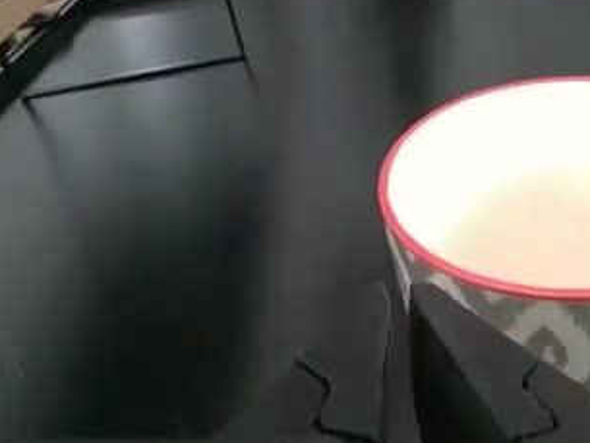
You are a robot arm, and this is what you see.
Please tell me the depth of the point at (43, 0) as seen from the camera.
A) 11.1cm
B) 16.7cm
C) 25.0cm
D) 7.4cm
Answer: C) 25.0cm
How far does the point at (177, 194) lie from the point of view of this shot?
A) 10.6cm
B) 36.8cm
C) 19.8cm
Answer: B) 36.8cm
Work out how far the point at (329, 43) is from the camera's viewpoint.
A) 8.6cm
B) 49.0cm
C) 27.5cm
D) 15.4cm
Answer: B) 49.0cm
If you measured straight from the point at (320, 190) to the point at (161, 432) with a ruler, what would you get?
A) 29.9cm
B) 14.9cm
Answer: B) 14.9cm
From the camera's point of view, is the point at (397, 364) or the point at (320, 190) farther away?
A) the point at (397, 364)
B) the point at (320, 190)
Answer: B) the point at (320, 190)
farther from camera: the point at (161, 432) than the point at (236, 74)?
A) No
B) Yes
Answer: A) No
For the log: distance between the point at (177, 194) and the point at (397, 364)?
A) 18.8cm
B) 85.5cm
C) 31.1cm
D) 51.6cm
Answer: A) 18.8cm
